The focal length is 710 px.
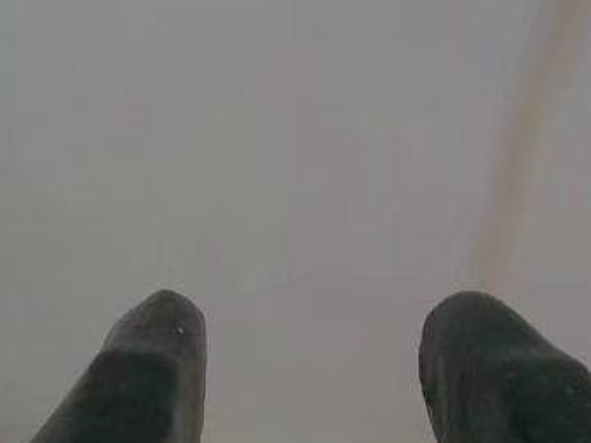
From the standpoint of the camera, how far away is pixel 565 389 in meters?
0.069

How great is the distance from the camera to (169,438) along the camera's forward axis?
0.065m

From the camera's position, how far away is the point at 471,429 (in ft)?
0.256

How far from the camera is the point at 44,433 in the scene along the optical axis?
6.4cm

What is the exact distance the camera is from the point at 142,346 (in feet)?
0.244

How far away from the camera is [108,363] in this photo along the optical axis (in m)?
0.070

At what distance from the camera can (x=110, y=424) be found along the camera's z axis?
0.063 meters

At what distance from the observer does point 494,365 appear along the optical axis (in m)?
0.075

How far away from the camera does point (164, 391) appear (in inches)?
2.69
